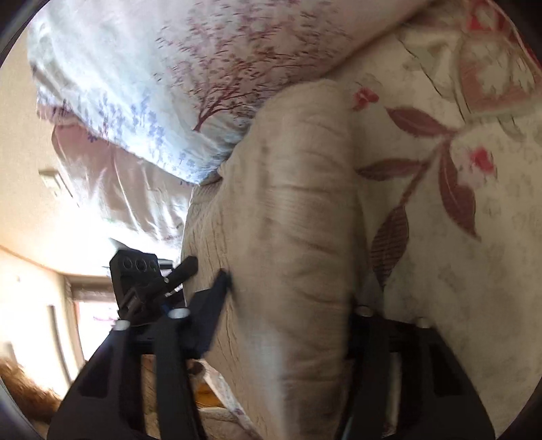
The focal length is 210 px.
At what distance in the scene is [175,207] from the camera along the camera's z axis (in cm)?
36.5

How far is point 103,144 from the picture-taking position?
0.230 metres

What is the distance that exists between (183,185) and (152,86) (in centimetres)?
20.9

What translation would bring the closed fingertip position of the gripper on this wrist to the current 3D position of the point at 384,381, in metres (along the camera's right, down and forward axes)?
(0.033, 0.012, -0.088)

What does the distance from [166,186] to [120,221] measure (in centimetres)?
15.4

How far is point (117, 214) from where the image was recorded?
337 mm

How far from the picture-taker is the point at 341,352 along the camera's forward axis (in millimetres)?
68

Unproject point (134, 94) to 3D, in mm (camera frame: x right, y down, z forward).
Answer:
(-127, -117, 138)

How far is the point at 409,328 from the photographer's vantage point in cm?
6.2

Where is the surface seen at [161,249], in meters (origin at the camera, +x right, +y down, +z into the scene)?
(-0.284, 0.077, 0.492)

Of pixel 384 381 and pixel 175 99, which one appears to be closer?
pixel 384 381

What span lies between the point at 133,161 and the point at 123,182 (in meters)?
0.049

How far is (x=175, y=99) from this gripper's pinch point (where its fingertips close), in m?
0.161

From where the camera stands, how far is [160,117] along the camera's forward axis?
0.165m

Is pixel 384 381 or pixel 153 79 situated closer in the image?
pixel 384 381

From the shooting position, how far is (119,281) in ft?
0.655

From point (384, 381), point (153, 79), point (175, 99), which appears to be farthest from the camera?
point (175, 99)

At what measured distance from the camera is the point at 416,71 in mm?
73

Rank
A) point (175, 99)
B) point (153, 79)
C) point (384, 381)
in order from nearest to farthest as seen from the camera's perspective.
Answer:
point (384, 381), point (153, 79), point (175, 99)

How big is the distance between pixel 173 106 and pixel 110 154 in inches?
7.65

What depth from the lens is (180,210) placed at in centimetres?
37.5

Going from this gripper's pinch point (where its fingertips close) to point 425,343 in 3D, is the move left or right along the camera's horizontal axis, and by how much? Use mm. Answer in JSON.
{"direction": "right", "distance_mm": 56}

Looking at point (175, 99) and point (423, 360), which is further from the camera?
point (175, 99)

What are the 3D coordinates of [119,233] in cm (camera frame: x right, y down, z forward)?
(-34.4, 3.1, 38.5)

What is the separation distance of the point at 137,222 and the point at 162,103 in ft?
0.980
